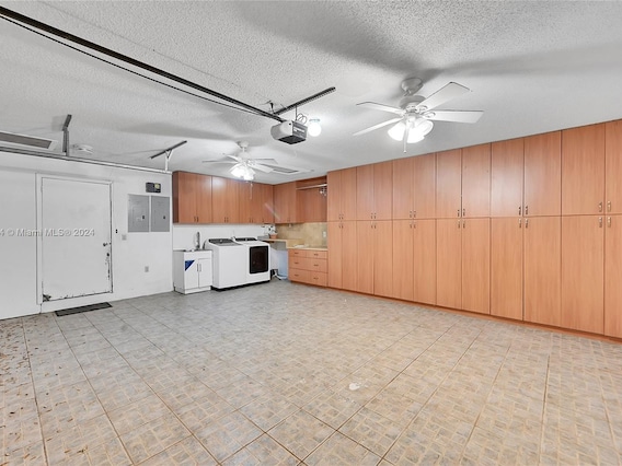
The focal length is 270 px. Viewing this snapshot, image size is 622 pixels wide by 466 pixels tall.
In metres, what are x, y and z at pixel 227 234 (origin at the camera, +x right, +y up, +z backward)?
(-2.15, -0.04, -6.94)

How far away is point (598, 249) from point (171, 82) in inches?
193

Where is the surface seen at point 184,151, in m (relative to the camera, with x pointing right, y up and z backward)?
(-1.97, 1.27, -4.20)

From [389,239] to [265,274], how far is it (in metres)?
3.23

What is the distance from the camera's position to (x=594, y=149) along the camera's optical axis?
3349mm

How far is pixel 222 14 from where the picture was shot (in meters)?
1.54

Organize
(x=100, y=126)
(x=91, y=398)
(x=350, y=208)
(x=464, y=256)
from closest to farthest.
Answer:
(x=91, y=398) < (x=100, y=126) < (x=464, y=256) < (x=350, y=208)

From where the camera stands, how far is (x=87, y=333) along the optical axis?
3478 mm

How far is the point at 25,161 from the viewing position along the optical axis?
4186mm

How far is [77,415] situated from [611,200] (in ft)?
18.4

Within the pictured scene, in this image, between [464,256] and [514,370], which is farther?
[464,256]

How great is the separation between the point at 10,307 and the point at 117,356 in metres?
2.78

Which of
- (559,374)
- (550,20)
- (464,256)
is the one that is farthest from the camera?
(464,256)

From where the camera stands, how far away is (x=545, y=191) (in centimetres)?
365

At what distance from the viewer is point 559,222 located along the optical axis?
358 cm

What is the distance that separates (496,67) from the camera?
82.6 inches

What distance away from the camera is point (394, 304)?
4865 mm

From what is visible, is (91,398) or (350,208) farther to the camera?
(350,208)

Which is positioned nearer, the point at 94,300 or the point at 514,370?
the point at 514,370

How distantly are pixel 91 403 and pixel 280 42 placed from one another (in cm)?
299

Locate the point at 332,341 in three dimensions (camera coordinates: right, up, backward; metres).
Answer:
(0.25, -1.29, -3.26)

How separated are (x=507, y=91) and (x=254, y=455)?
343 centimetres

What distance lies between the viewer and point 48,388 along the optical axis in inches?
89.3
